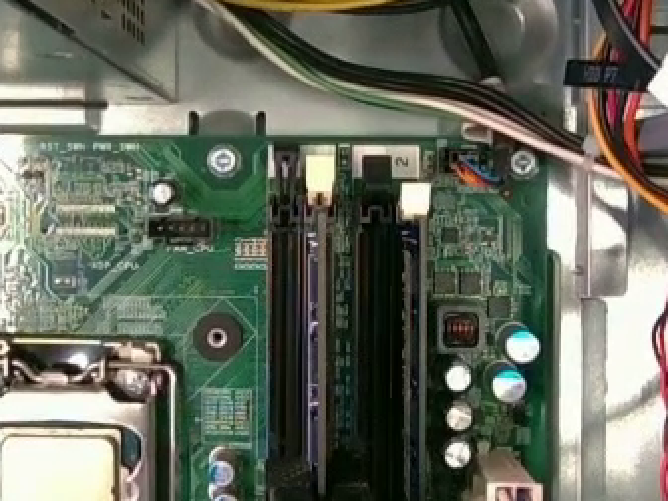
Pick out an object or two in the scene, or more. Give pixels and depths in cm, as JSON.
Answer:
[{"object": "green motherboard", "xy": [96, 235], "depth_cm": 19.1}, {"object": "processor socket", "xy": [60, 484], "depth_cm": 18.9}]

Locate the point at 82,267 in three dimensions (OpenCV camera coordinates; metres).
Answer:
(-0.062, 0.004, 0.192)

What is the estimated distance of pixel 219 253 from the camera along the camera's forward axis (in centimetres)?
19.3

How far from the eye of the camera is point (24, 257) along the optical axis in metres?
0.191

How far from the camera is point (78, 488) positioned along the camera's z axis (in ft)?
0.622

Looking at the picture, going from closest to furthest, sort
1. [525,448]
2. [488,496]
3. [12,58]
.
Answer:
[12,58]
[488,496]
[525,448]

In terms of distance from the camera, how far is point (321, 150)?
0.620ft

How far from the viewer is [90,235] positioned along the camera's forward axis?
0.628ft

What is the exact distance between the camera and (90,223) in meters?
0.191

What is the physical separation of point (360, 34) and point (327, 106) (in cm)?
2.0

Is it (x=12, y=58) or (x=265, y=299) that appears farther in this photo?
(x=265, y=299)

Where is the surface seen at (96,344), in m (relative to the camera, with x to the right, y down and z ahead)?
(-0.058, 0.023, 0.192)

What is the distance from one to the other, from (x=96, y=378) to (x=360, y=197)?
7.8 centimetres

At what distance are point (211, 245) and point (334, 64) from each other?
0.053 meters

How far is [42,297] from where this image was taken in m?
0.192

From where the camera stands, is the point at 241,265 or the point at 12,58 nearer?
the point at 12,58

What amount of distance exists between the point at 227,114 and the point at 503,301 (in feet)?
0.271

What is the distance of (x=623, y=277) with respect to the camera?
204 millimetres
